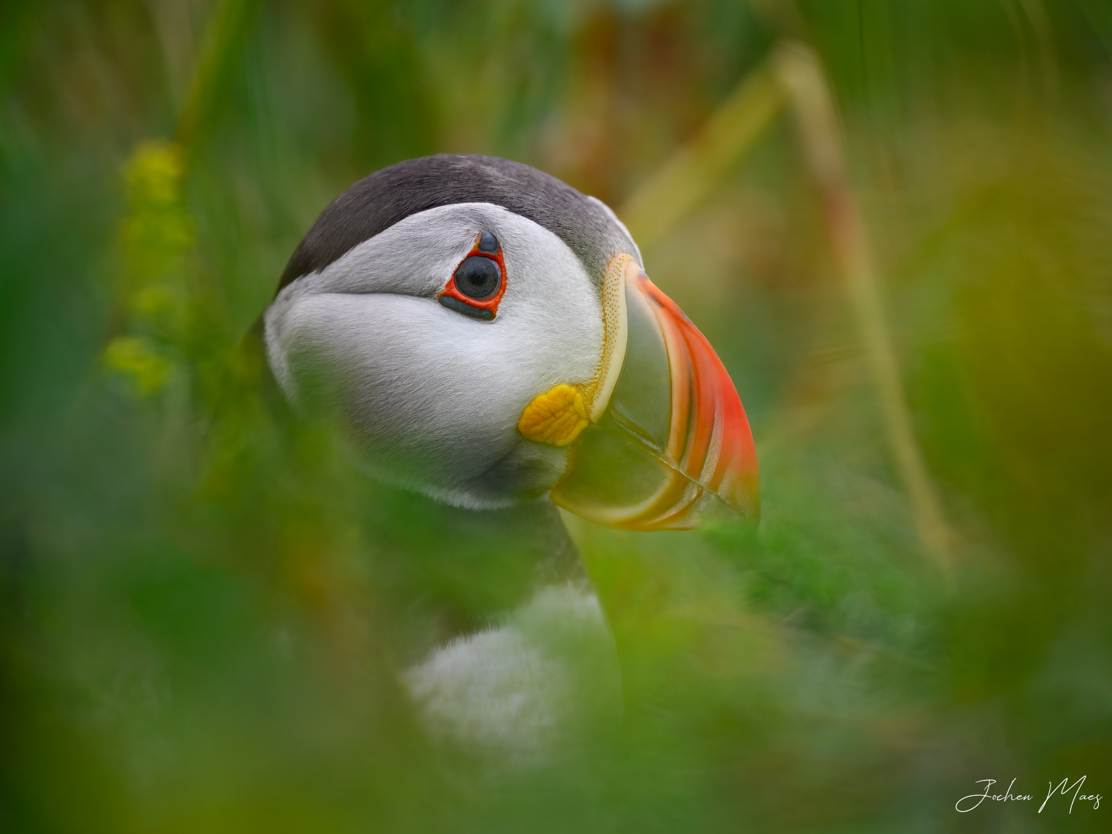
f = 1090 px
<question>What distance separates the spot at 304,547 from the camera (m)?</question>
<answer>0.087 meters from the camera.</answer>
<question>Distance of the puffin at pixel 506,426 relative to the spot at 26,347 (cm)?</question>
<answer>Looks like 7.6 centimeters.</answer>
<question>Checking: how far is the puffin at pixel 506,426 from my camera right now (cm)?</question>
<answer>Somewhere near 16.6 centimeters.</answer>
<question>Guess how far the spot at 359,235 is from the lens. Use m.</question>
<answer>About 0.165 meters.</answer>
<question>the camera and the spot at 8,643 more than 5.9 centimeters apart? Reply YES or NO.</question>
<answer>YES</answer>
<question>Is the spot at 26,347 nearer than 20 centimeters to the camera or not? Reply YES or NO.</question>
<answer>YES</answer>
